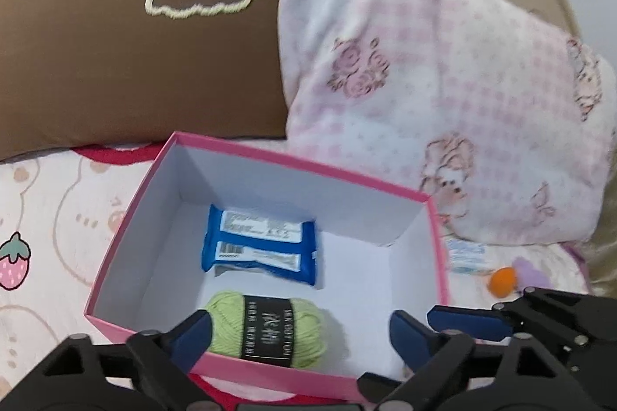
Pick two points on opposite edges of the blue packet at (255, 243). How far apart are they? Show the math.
Real size: about 12.3 cm
Endpoints: (204, 237), (316, 252)
Size in the image = sqrt((316 - 204)^2 + (252 - 237)^2) = 113 px
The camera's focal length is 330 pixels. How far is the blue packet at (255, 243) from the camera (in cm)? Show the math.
Depth = focal length * real size / size in the image = 330 * 12.3 / 113 = 35.9 cm
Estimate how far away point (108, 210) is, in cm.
36.0
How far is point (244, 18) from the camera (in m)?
0.322
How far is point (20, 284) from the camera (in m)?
0.278
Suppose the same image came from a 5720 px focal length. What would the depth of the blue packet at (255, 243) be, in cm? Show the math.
Depth = focal length * real size / size in the image = 5720 * 12.3 / 113 = 622.6 cm
